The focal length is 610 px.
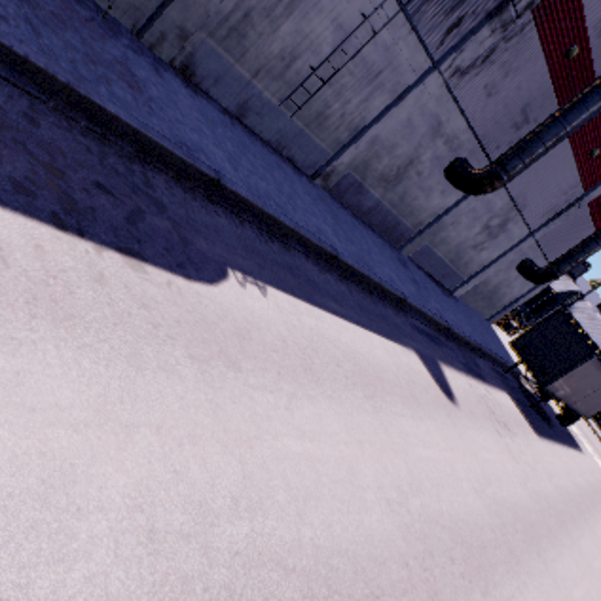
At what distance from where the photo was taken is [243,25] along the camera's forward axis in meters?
15.0

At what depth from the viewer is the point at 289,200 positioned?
15.5m

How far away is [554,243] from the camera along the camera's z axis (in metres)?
35.5

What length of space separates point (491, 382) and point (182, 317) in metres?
21.1

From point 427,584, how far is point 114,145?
7811mm

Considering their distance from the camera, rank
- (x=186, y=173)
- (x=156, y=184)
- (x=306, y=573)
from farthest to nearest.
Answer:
(x=186, y=173) → (x=156, y=184) → (x=306, y=573)

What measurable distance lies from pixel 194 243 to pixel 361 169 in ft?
43.6

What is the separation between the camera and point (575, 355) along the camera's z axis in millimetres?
27669

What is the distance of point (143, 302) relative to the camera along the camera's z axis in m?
6.89

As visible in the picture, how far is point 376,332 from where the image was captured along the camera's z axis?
49.3 ft

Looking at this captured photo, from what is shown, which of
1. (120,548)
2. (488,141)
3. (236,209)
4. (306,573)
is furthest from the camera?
(488,141)

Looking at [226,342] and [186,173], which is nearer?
[226,342]

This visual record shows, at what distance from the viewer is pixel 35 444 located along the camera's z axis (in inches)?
167

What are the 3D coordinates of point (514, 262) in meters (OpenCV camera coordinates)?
(11.84, -1.92, 35.01)

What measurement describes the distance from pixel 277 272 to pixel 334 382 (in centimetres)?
263

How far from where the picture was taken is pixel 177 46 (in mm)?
14282

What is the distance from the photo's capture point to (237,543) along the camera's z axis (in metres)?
5.37

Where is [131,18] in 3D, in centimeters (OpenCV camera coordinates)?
(-367, -600, 1348)

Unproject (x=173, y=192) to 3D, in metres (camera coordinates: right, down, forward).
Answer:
(-2.11, -1.73, 10.04)

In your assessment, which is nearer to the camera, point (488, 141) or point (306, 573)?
point (306, 573)

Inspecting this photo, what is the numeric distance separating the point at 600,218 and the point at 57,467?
36830 mm

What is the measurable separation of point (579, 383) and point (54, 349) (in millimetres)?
30293

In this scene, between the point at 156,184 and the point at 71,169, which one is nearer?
the point at 71,169
